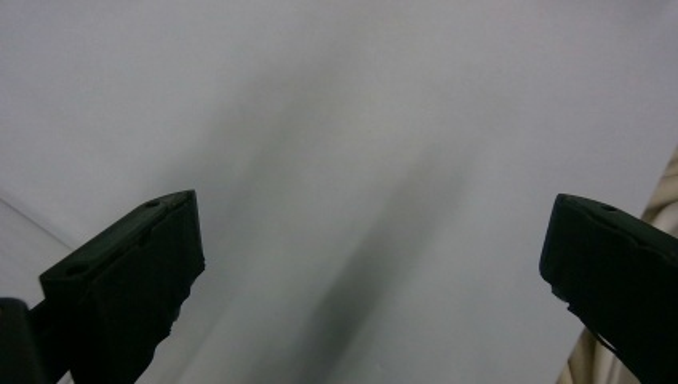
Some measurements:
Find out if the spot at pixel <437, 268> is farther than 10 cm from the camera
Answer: Yes
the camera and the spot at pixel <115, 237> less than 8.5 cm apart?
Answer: Yes
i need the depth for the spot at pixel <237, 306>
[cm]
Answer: 16.5 cm
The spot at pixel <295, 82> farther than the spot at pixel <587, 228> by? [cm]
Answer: 11.1 cm
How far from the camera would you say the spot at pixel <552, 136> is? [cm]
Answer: 18.6 cm
